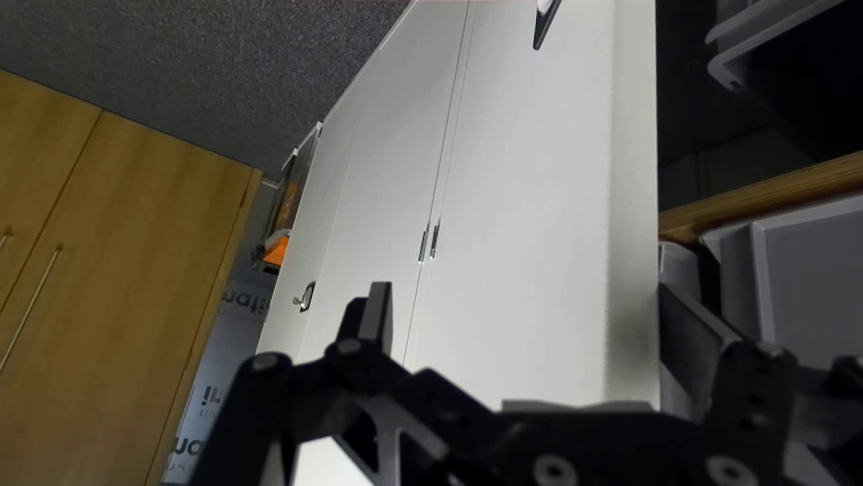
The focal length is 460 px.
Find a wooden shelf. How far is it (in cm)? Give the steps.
Position in the image: (775, 192)
Edge pixels: (757, 182), (767, 215)
Apparent size = √((767 - 757)² + (215 - 182)²) = 34 px
True size ≈ 3.0 cm
Distance = focal length · true size / apparent size = 460 · 3.0 / 34 = 40.6 cm
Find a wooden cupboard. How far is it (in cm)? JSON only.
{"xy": [127, 290], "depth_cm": 247.0}
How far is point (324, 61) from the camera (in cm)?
192.3
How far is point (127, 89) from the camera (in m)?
2.383
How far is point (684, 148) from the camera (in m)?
1.165
